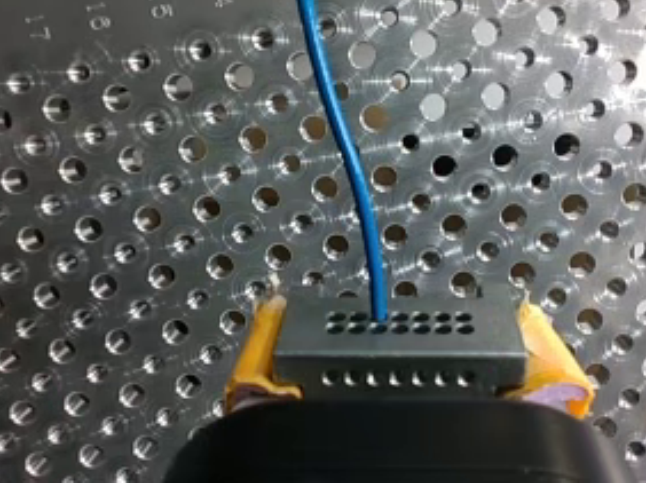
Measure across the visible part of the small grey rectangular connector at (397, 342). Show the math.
Real size: about 4.0 cm
Edge pixels: (277, 344), (520, 340)
Apparent size = sqrt((520 - 277)^2 + (344 - 340)^2) = 243 px
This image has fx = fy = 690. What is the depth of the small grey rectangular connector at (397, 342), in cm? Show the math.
Distance from the camera = focal length * real size / apparent size = 690 * 4.0 / 243 = 11.4 cm
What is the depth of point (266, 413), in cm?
8.3
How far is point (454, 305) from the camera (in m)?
0.122
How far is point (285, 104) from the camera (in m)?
0.224
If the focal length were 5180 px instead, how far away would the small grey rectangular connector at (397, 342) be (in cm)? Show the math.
Distance from the camera = focal length * real size / apparent size = 5180 * 4.0 / 243 = 85.3 cm
